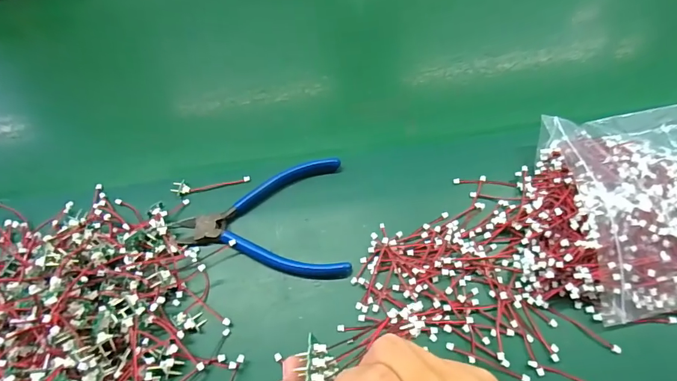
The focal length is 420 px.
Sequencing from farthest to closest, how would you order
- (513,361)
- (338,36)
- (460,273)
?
(338,36) > (460,273) > (513,361)

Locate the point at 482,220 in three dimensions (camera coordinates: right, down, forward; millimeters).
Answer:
(118, 25, 339)

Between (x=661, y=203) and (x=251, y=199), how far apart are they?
0.32 m

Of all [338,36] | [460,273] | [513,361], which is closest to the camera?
[513,361]

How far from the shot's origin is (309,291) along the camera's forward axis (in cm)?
32.7

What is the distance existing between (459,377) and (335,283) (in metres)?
0.15

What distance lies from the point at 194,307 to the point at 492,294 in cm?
22.8

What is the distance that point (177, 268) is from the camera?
33.4 centimetres

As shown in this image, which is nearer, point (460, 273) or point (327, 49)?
point (460, 273)

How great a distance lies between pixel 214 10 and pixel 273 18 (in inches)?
4.55

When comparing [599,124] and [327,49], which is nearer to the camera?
[599,124]

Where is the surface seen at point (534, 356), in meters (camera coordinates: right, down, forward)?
(0.136, 0.115, 0.289)

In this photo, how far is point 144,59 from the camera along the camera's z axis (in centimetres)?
82.7

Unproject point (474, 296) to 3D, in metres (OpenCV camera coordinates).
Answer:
(0.102, 0.079, 0.310)

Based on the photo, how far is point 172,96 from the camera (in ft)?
2.95

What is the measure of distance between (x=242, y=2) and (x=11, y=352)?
691 millimetres

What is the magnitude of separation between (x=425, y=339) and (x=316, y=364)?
11.8 cm

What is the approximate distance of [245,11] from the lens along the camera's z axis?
808 mm

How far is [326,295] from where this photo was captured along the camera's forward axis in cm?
32.3

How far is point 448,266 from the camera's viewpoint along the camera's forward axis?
0.32m

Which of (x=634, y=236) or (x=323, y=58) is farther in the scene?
(x=323, y=58)

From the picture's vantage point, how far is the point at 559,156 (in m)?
0.34

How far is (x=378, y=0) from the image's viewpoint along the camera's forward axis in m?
0.82
